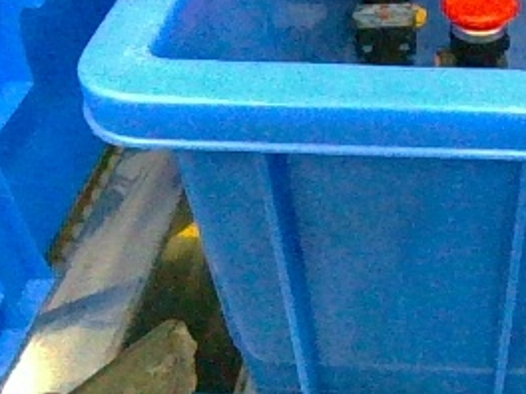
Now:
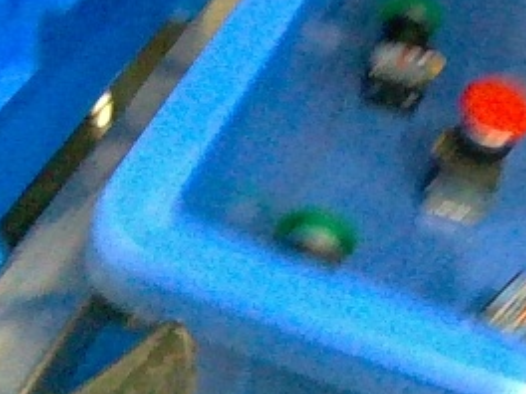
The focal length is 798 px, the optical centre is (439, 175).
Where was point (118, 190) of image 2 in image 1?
[87, 57]
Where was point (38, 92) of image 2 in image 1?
[44, 108]
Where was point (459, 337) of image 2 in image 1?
[451, 79]
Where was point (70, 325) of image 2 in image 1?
[136, 314]
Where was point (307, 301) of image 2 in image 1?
[294, 86]
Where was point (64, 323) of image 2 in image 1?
[130, 314]
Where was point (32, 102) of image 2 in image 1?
[41, 119]
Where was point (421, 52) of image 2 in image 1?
[400, 4]
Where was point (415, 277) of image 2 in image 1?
hidden
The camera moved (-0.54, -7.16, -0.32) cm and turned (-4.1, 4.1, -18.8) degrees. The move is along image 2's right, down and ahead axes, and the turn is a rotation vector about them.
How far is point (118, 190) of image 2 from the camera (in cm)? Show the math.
Match in image 1: (87, 57)
Lens distortion: small
With the camera's turn undone = (87, 57) rotated by (4.1, -4.1, 18.8) degrees = (80, -129)
Disparity in y = -129 - 190 = -319 px
Pixels from centre = -129 - 175 = -304 px
Depth = (focal length * move down - pixels from centre * move ahead) / disparity = (798 * (-7.16) - (-304) * (-0.32)) / (-319) = (-5713.68 - 97.28) / (-319) = -5810.96 / (-319) = 18.2 cm
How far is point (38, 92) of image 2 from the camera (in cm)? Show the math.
Match in image 1: (44, 108)
Lens distortion: small
With the camera's turn undone = (44, 108) rotated by (4.1, -4.1, 18.8) degrees = (20, -93)
Disparity in y = -93 - 92 = -185 px
Pixels from centre = -93 - 175 = -268 px
Depth = (focal length * move down - pixels from centre * move ahead) / disparity = (798 * (-7.16) - (-268) * (-0.32)) / (-185) = (-5713.68 - 85.76) / (-185) = -5799.44 / (-185) = 31.3 cm
